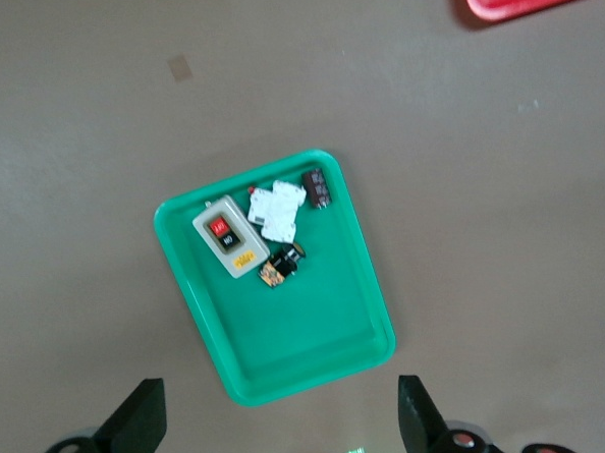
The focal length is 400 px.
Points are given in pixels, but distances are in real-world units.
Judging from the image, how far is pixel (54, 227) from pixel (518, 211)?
I get 66.7 centimeters.
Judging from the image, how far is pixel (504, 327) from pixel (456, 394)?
I get 13.5 centimeters.
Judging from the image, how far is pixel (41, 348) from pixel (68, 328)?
I get 5.5 centimeters.
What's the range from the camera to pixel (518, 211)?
Its depth is about 57.4 centimeters.
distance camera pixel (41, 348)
58.8 centimeters.
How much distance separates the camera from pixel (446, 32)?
52.2 centimeters, roughly.
